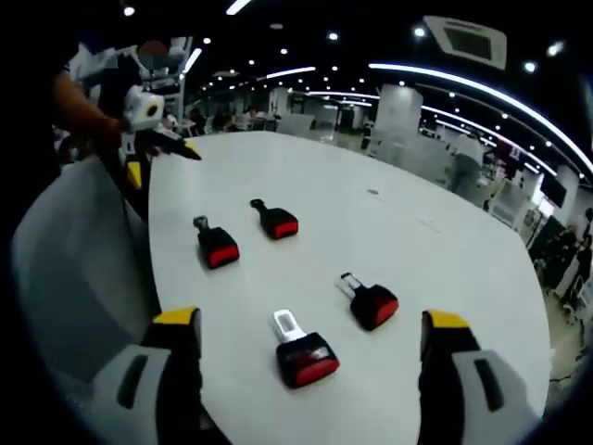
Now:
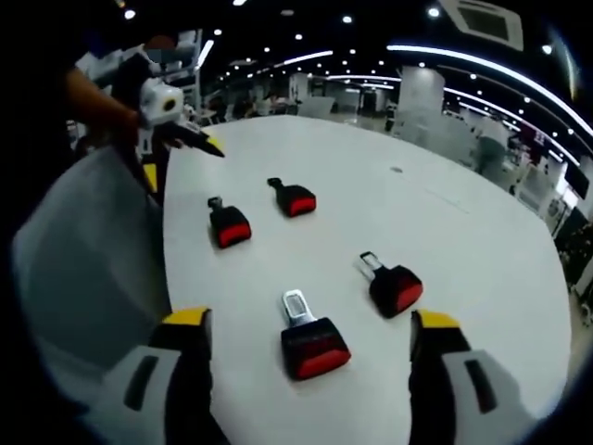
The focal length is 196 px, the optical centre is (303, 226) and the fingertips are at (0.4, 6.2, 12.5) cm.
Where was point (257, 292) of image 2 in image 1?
[249, 311]
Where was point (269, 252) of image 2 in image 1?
[256, 274]
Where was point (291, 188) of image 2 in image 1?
[274, 211]
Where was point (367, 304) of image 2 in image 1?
[349, 320]
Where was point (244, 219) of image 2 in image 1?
[232, 241]
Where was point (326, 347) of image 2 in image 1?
[318, 357]
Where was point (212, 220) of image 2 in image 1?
[200, 240]
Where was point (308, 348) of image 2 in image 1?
[302, 360]
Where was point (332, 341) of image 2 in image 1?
[322, 352]
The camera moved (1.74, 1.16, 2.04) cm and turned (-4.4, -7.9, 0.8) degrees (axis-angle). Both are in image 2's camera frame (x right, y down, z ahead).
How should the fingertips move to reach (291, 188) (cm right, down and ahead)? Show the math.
Same point in image 1: (274, 211)
Lens distortion: small
Without the rotation = (274, 211) rotated by (4.4, 7.9, -0.8) degrees = (301, 196)
Disparity in x = 301 − 291 = 10 px
Pixels from centre = 301 − 303 = -2 px
Depth = (focal length × move right − pixels from centre × move ahead) ÷ disparity = (196 × 1.74 − (-2) × 2.04) ÷ 10 = (341.04 − (-4.08)) ÷ 10 = 345.12 ÷ 10 = 34.5 cm
Right of the camera = (x − centre x) × depth ÷ focal length = (291 − 303) × 34.5 ÷ 196 = -2.1 cm
Down from the camera = (y − centre y) × depth ÷ focal length = (188 − 226) × 34.5 ÷ 196 = -6.7 cm
Offset = (right, down, depth) − fingertips = (-2.1, -6.7, 34.5) − (0.4, 6.2, 12.5) = (-2.5, -12.9, 22.0) cm
Would closing now pinch that exact spot? no
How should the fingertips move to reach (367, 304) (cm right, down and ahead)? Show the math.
Same point in image 1: (349, 320)
Lens distortion: too large to triangulate
Estimated depth ≈ 19.0 cm
Right of the camera ≈ 6.9 cm
Down from the camera ≈ 8.3 cm
Offset = (right, down, depth) − fingertips = (6.9, 8.3, 19.0) − (0.4, 6.2, 12.5) = (6.5, 2.1, 6.5) cm
Would closing now pinch that exact spot? no
